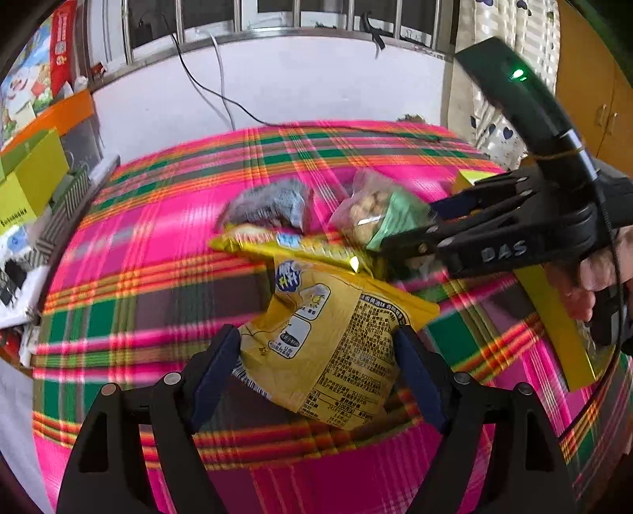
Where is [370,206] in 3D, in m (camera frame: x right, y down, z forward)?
(0.041, -0.044, 0.173)

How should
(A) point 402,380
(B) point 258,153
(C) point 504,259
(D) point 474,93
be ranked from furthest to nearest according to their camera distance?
(D) point 474,93, (B) point 258,153, (A) point 402,380, (C) point 504,259

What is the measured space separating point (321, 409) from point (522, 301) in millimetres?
204

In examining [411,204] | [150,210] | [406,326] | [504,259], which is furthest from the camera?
[150,210]

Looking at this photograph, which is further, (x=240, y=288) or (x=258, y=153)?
(x=258, y=153)

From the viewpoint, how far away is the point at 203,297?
16.6 cm

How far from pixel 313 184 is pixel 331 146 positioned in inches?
4.67

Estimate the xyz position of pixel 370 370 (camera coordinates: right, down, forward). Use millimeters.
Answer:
(27, 50, 107)

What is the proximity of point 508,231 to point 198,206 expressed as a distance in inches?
10.52

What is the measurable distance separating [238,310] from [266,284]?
29mm

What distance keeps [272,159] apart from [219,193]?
9.6cm

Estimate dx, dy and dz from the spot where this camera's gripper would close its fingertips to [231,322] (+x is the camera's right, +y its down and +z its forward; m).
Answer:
(-0.056, 0.003, 0.024)

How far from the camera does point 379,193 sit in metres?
0.175

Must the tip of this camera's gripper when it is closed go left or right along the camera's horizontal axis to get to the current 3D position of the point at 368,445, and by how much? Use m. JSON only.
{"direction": "right", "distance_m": 0.030}

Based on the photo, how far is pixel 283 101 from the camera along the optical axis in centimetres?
50.7

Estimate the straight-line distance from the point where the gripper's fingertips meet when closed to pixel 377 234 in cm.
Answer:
8.2

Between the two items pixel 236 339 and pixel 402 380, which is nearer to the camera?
pixel 236 339

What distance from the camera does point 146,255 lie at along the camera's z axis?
0.190m

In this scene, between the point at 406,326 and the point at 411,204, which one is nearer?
the point at 406,326

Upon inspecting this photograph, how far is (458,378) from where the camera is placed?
7.0 cm

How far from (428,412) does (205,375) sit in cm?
8.0

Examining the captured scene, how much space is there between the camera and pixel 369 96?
1.783 feet

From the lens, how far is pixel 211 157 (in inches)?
12.53

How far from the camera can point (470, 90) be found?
0.465 meters

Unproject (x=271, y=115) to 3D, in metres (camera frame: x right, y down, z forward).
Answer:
(-0.109, -0.383, 0.529)

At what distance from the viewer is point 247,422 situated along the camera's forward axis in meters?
0.113

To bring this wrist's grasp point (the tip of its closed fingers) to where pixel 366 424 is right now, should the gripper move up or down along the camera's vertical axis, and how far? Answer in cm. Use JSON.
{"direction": "down", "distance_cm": 5.5}
